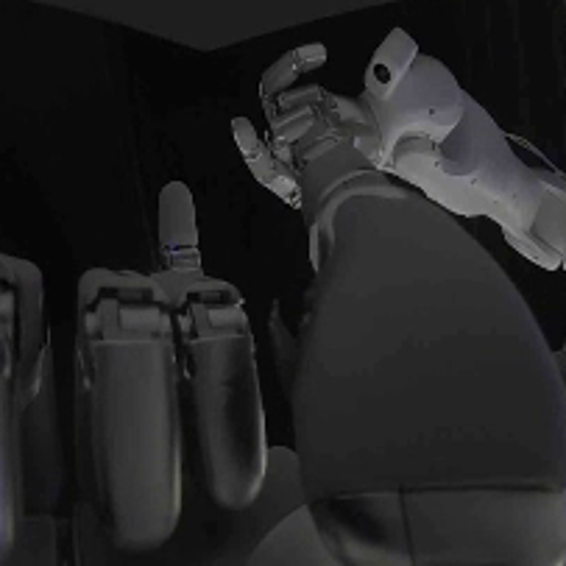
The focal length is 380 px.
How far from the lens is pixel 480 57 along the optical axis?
110.6 centimetres

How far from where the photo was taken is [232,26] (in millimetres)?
597

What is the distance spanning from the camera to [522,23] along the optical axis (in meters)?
1.05

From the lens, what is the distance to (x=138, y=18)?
17.42 inches

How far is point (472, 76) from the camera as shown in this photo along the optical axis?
3.701ft

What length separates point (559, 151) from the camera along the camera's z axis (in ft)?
3.71

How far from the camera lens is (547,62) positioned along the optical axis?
1.06 m
